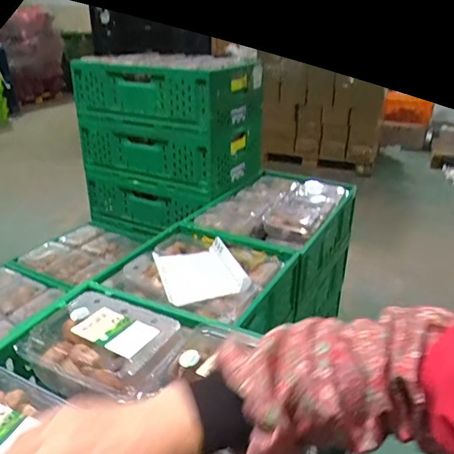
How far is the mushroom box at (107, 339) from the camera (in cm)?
52.9
